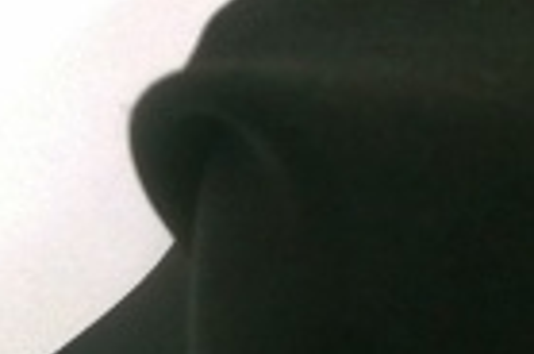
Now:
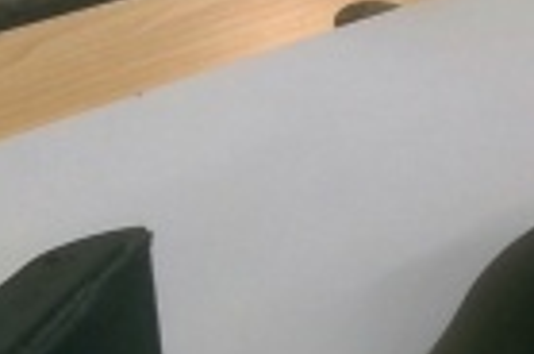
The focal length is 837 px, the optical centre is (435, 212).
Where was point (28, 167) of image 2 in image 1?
out of view
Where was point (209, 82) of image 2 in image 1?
out of view
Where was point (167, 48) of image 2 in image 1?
out of view
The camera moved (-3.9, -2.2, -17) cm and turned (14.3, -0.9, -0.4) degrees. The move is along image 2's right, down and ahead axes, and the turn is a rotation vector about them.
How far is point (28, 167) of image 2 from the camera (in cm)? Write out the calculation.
In image 1: out of view, so can't triangulate
Estimated depth ≈ 33.8 cm
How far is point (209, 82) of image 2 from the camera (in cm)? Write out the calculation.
In image 1: out of view, so can't triangulate
Estimated depth ≈ 38.6 cm
